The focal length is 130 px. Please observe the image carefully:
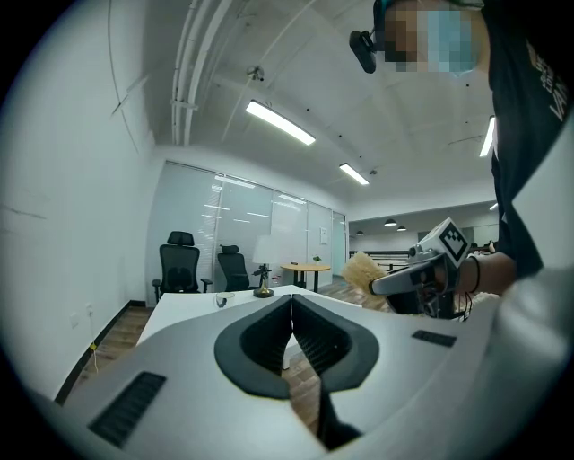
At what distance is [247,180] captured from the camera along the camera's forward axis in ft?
8.524

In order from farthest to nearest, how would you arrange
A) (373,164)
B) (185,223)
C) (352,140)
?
(373,164), (352,140), (185,223)

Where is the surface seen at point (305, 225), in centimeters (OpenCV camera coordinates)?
(42.8, -9.9, 345.1)

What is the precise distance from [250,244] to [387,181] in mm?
4507

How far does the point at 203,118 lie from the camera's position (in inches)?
80.56

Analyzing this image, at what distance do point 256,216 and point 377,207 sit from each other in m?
3.766

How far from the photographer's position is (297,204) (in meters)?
3.357

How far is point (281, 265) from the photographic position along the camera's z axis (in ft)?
8.467

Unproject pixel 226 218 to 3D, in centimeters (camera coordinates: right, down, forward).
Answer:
(-112.4, -18.3, 231.1)

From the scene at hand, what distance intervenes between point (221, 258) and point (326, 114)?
131.35 inches

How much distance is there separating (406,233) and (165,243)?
6.905 metres

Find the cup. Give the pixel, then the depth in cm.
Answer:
[221,299], 46.9 cm

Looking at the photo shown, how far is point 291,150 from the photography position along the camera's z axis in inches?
125.66

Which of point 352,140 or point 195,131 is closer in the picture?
point 195,131

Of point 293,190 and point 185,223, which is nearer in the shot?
point 185,223

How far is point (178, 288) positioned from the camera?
133.3 cm

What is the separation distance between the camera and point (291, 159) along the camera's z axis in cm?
338.6

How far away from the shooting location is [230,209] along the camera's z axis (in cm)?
237.5
